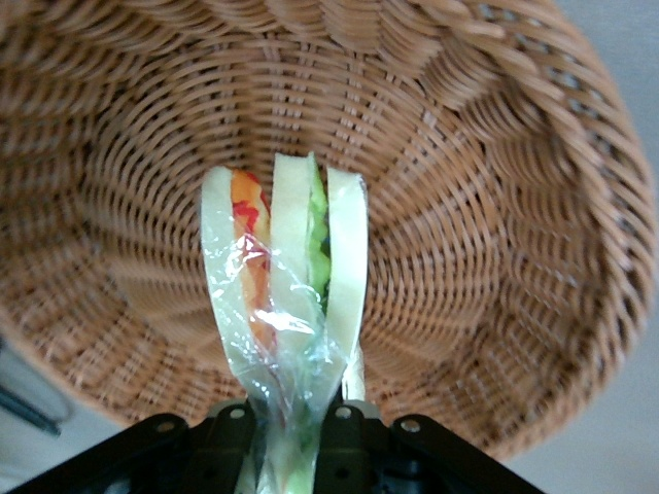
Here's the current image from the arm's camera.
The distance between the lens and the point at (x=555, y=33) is 3.9 in.
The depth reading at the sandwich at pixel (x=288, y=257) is 5.1 in.
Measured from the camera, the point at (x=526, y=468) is 12.5 in away.
